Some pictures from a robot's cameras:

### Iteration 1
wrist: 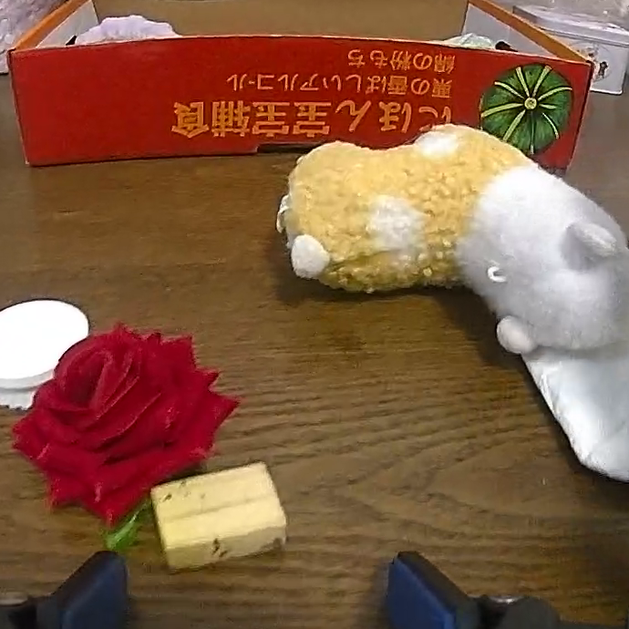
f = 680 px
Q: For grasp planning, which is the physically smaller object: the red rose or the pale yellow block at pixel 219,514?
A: The pale yellow block
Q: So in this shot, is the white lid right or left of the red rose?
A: Left
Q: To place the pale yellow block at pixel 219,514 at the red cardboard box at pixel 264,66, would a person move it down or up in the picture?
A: Up
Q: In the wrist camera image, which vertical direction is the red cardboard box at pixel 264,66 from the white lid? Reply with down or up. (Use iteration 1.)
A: Up
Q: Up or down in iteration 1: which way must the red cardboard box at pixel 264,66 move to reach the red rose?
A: Down

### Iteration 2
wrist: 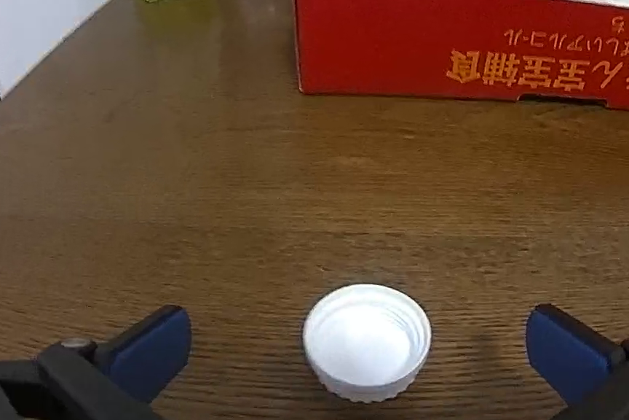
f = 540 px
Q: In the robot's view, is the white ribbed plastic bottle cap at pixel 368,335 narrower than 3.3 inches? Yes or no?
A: Yes
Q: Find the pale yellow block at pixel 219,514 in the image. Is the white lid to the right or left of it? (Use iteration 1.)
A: Left
